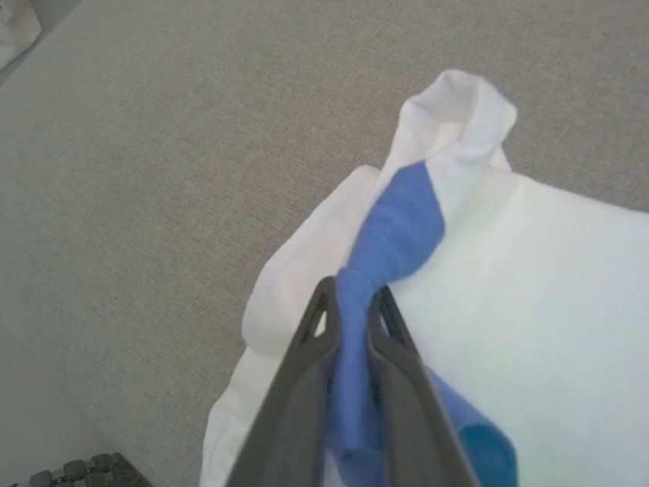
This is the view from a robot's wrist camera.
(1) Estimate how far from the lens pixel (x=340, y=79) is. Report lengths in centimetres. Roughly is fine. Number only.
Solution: 26
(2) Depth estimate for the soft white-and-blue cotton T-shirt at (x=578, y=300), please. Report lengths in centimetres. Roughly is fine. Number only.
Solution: 16
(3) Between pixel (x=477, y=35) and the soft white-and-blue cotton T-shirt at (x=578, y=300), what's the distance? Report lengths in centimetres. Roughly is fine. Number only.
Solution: 18
